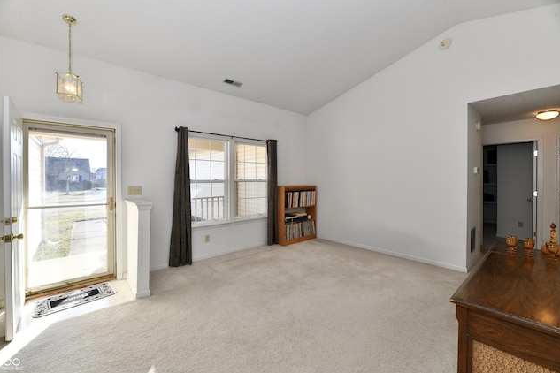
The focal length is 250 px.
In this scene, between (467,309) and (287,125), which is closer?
(467,309)

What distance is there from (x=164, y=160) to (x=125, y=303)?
5.86 feet

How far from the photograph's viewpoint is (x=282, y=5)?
8.36 feet

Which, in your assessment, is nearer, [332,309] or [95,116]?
[332,309]

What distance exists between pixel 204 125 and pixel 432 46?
3.39 metres

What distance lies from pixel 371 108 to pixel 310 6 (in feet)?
6.91

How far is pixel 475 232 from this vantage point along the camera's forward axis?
3786mm

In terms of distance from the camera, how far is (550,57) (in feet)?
8.85

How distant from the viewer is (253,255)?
3994mm

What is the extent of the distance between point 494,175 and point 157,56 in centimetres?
773

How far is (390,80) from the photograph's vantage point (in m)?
3.97

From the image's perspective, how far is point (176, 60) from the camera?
122 inches

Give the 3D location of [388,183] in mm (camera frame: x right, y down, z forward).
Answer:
(1744, -50, 4075)

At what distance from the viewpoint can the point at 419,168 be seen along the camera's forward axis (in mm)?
3729

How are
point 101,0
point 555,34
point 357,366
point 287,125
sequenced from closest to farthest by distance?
point 357,366 → point 101,0 → point 555,34 → point 287,125

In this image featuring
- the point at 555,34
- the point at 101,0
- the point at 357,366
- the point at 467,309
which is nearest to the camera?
the point at 467,309

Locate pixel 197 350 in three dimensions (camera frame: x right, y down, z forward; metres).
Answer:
(-0.58, 1.16, 1.79)

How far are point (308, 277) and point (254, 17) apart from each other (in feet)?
9.81

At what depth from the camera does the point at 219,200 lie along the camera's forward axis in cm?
413

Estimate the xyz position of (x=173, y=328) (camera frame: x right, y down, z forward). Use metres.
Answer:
(-0.86, 1.15, 2.05)

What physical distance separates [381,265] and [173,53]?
12.5 feet

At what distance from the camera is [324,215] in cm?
506
